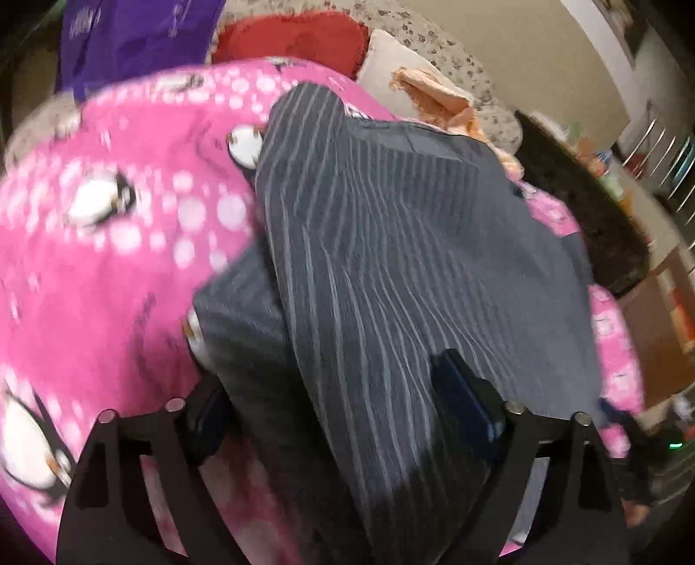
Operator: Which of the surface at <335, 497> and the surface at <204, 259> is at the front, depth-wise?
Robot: surface at <335, 497>
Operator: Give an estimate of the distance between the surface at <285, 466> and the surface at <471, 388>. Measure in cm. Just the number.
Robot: 7.4
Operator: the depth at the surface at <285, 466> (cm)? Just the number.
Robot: 8.4
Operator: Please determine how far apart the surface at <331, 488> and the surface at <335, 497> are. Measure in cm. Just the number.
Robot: 0.5
